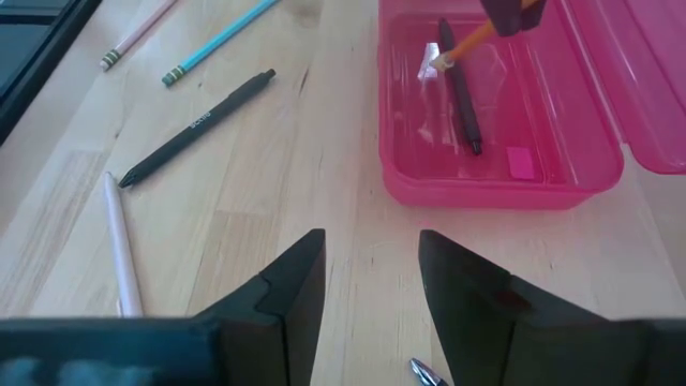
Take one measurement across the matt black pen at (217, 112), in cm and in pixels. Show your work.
True size ≈ 14.3 cm
Edges: (120, 187), (274, 70)
Size in pixels = √((274 - 120)² + (187 - 70)²) = 193 px
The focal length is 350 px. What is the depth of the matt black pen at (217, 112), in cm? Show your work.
Distance = focal length · true size / size in pixels = 350 · 14.3 / 193 = 25.9 cm
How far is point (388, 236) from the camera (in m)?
0.217
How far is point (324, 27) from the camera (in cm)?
31.6
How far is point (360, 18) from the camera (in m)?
0.321
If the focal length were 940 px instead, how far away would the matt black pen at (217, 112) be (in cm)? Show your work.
Distance = focal length · true size / size in pixels = 940 · 14.3 / 193 = 69.6 cm
